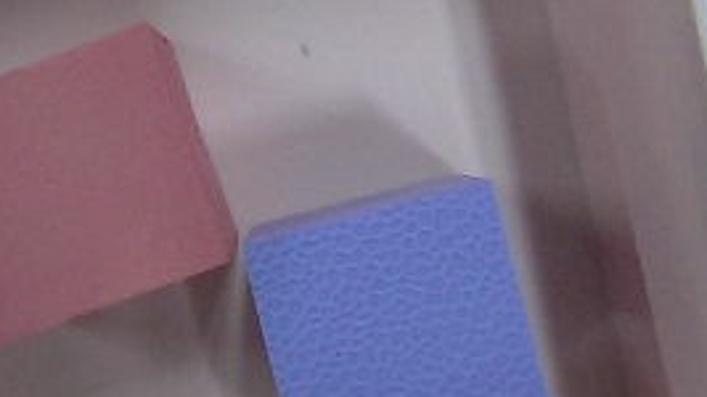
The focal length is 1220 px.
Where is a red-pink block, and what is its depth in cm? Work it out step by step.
Position in the image: (67, 165)
Endpoints: (31, 66), (115, 303)
Size in the image = √((115 − 31)² + (303 − 66)²) = 251 px
Actual size ≈ 6.0 cm
Distance = focal length × actual size / size in the image = 1220 × 6.0 / 251 = 29.2 cm
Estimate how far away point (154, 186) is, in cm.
29.0
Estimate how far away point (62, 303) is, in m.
0.29
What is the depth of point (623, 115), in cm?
30.1
